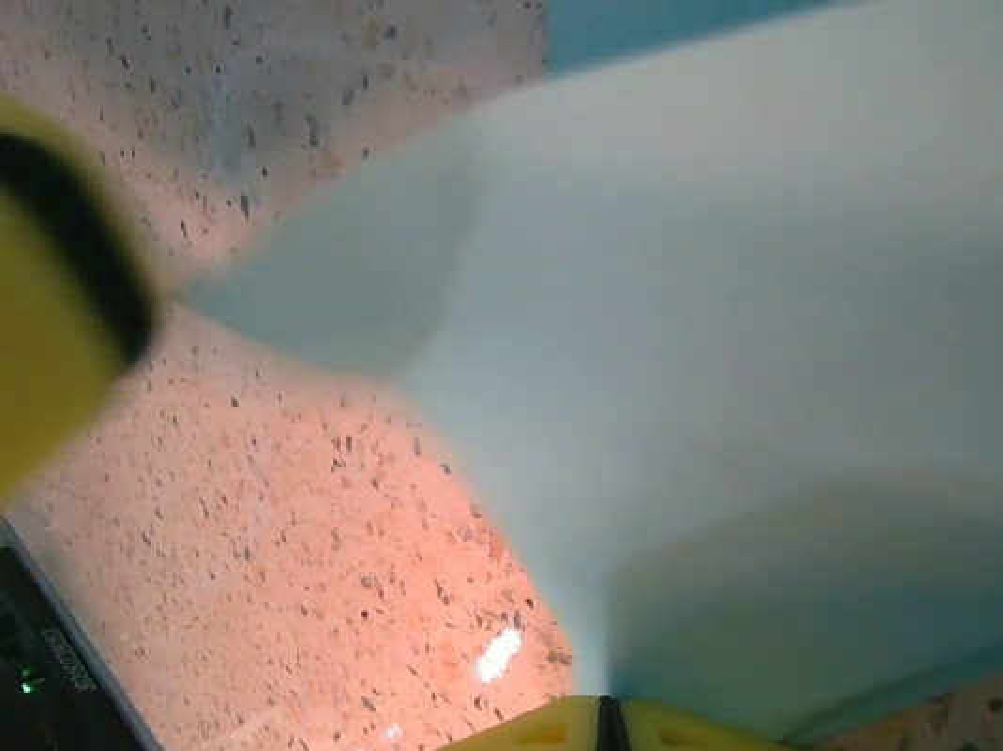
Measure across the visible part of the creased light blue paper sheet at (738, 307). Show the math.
Physical size: about 6.6 cm
Edges: (671, 54), (849, 721)
Size in pixels = sqrt((849 - 671)^2 + (721 - 54)^2) = 690 px
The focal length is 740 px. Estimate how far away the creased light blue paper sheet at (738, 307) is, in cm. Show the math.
Depth = focal length * physical size / size in pixels = 740 * 6.6 / 690 = 7.1 cm
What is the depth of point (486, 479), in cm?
10.0
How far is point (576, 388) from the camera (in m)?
0.085
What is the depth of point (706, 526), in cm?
7.7
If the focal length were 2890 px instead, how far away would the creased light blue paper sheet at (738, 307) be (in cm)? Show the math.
Depth = focal length * physical size / size in pixels = 2890 * 6.6 / 690 = 27.6 cm
